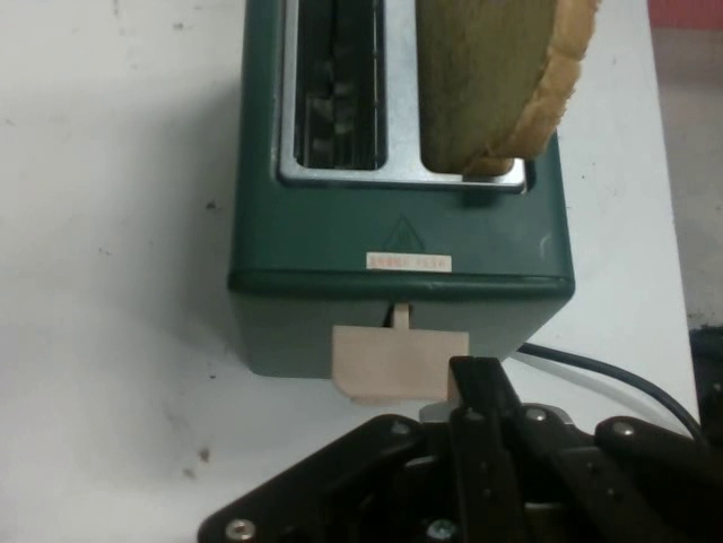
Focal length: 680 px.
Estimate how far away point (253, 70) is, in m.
0.26
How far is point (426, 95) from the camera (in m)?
0.27
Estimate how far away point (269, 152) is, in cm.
24.6
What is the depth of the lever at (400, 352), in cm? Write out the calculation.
Actual size ≈ 3.4 cm
Edges: (399, 304), (401, 399)
Size in the image = √((401 − 399)² + (399 − 304)²) = 95 px
Depth = focal length × actual size ÷ size in the image = 680 × 3.4 ÷ 95 = 24.3 cm
